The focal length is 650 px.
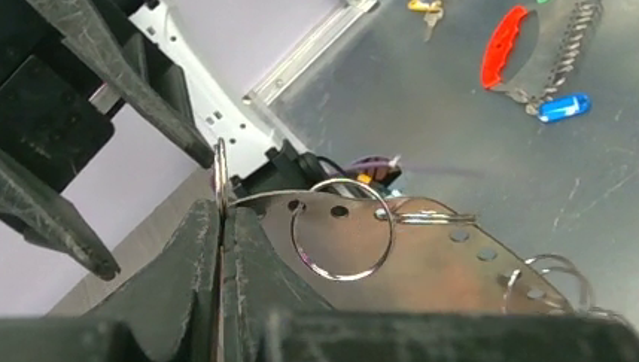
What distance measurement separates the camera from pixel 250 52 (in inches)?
37.08

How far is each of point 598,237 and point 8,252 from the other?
2.530ft

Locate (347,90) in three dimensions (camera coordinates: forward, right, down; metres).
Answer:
(0.873, 0.036, -0.123)

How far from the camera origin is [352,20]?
94.6 centimetres

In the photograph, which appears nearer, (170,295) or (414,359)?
(414,359)

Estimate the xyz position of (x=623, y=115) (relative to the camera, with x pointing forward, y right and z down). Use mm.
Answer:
(646, 283, -63)

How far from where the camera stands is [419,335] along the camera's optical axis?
0.118 feet

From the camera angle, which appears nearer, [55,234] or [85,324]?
[85,324]

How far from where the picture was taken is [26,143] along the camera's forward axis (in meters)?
0.246

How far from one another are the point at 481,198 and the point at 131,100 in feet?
1.712

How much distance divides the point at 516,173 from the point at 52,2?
545 millimetres

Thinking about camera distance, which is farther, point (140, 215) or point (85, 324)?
point (140, 215)

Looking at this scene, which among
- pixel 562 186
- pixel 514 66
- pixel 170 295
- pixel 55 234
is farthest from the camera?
pixel 514 66

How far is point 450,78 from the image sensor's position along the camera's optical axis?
0.786m

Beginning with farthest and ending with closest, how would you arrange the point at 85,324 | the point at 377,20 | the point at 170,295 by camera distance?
the point at 377,20
the point at 170,295
the point at 85,324

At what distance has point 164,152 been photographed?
0.946m

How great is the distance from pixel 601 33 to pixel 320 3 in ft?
1.303

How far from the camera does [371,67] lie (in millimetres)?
870

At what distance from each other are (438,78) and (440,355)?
0.784 metres

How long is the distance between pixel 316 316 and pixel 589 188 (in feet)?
2.090

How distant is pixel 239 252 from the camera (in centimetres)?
10.8

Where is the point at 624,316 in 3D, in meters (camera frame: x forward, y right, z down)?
(0.554, 0.239, 0.106)

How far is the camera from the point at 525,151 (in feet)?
2.234
